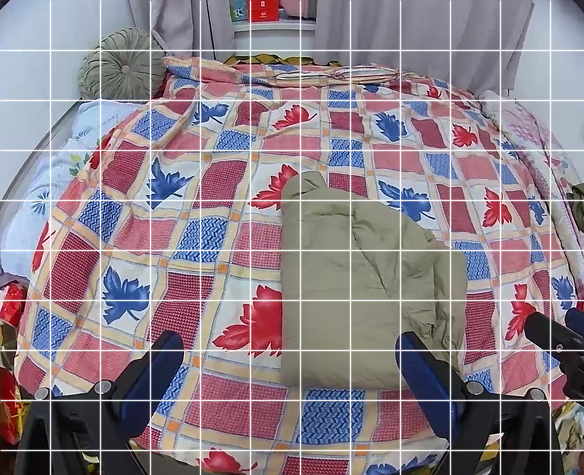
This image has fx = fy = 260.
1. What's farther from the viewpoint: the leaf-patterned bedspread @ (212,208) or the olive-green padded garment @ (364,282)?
leaf-patterned bedspread
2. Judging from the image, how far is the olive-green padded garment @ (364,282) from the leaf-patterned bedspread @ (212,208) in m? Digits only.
0.347
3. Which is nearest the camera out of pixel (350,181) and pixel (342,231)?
pixel (342,231)
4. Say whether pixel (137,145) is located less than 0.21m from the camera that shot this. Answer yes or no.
no
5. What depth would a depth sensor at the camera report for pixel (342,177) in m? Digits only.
0.609
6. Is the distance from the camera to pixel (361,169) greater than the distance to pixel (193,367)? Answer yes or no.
yes
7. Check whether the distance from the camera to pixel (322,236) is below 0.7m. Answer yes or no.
yes
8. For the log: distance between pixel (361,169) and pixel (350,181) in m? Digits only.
0.055
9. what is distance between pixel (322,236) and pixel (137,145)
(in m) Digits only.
0.523
